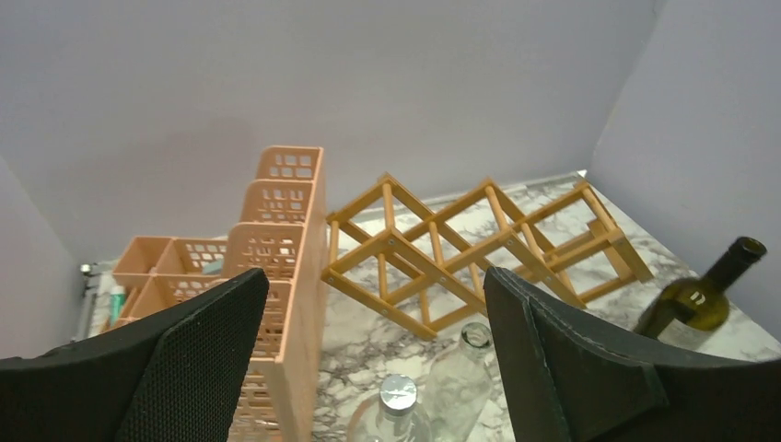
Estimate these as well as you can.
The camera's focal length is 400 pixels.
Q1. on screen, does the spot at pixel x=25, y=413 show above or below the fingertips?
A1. The spot at pixel x=25, y=413 appears below the fingertips in the photo.

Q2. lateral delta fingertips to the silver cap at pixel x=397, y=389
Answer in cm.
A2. Approximately 1 cm to the right.

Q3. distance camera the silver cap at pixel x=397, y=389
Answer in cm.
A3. The depth is 35 cm.

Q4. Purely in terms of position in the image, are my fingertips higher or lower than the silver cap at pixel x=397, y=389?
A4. In the image, the fingertips appear higher than the silver cap at pixel x=397, y=389.

